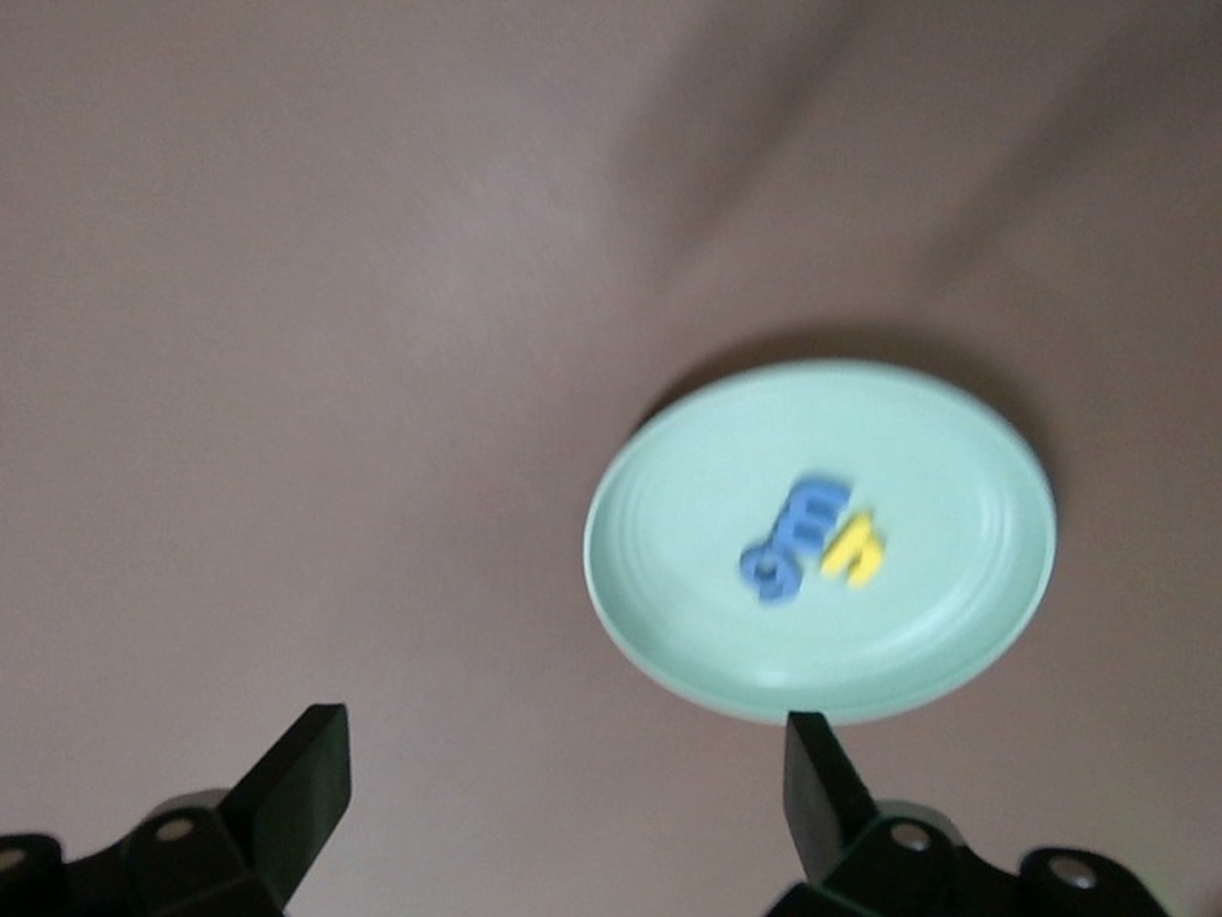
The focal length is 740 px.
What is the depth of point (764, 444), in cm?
31.7
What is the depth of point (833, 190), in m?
0.262
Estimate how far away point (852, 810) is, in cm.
11.5
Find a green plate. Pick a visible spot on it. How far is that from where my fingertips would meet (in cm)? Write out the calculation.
Where the fingertips would meet: pixel (570, 746), depth ≈ 16.4 cm
Green plate: pixel (948, 488), depth ≈ 31.6 cm
Forward = object depth - fingertip depth = 31.6 - 16.4 = 15.2 cm
Right of the fingertips ≈ 15.2 cm
Down from the fingertips ≈ -5.3 cm
Straight-line distance = √(forward² + right² + down²) = √(15.2² + 15.2² + (-5.3)²) = 22.1 cm
